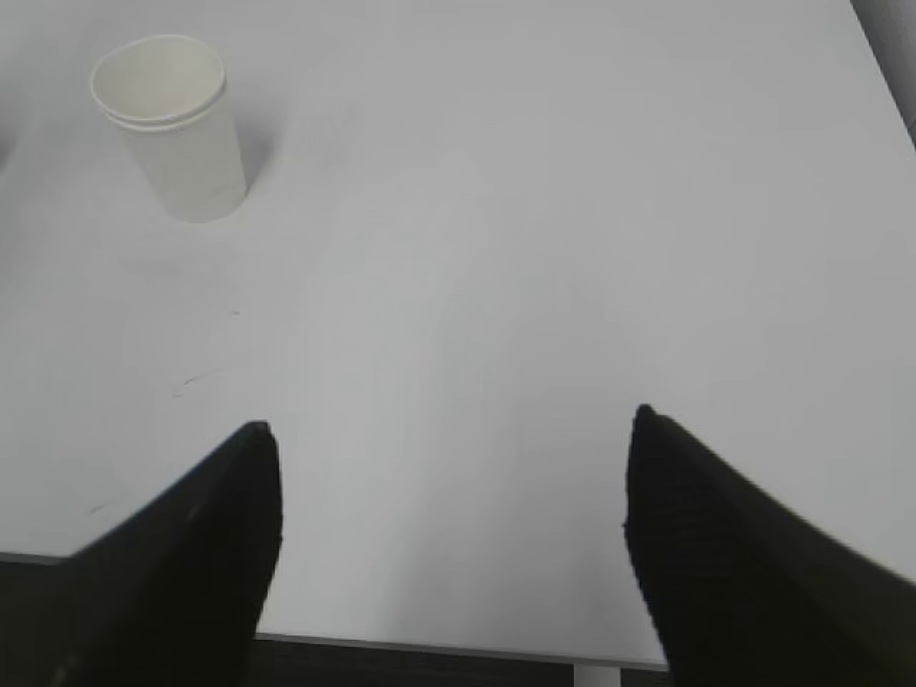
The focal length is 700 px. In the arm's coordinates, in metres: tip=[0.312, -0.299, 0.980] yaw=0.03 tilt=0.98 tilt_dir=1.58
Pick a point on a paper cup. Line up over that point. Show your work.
Paper cup: pixel (161, 85)
Spot straight below the gripper: (435, 640)
Offset right in the image ≈ -0.162 m
Offset up in the image ≈ 0.297 m
Image right, in the arm's axes = (cos(yaw), sin(yaw)) = (cos(0.03), sin(0.03)) = (1.000, 0.030)
Image up, in the arm's axes = (-sin(yaw), cos(yaw)) = (-0.030, 1.000)
Move = offset right · image right + offset up · image up = -0.162 · (1.000, 0.030) + 0.297 · (-0.030, 1.000) = (-0.171, 0.292) m
Target = tip + move = (0.312, -0.299) + (-0.171, 0.292) = (0.141, -0.007) m
Length of the move = √((-0.171)² + 0.292²) = 0.338 m
Lined up already (within 0.02 m)? 0.338 ≥ 0.02, so no
